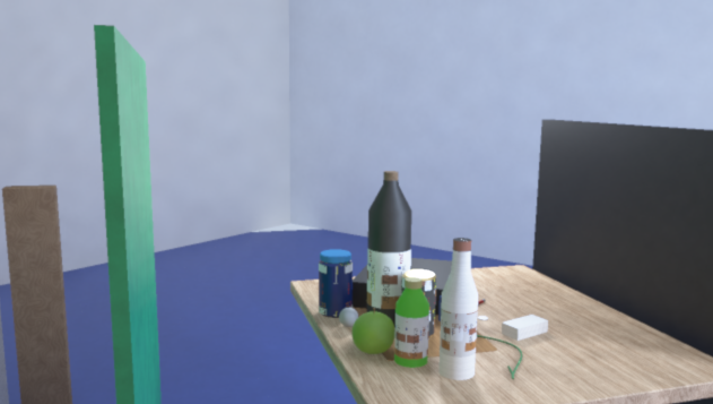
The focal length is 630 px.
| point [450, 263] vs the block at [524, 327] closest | The block at [524, 327]. |
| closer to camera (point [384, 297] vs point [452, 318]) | Point [452, 318]. |
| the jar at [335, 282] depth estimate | 131 centimetres. |
